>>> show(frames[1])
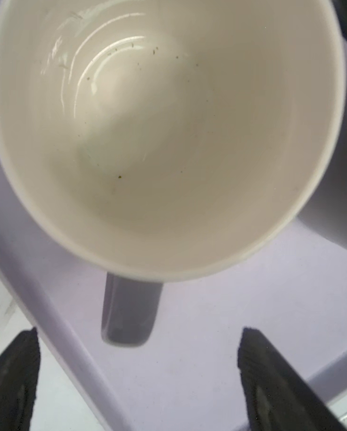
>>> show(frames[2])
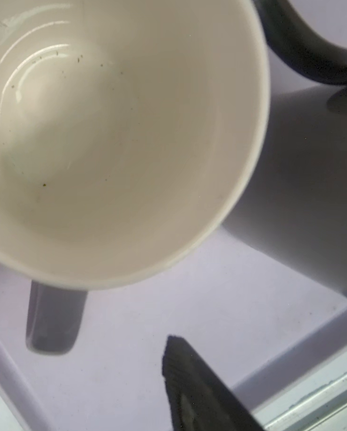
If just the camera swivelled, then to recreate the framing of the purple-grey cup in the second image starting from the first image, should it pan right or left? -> Right
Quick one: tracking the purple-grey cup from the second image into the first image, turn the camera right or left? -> Right
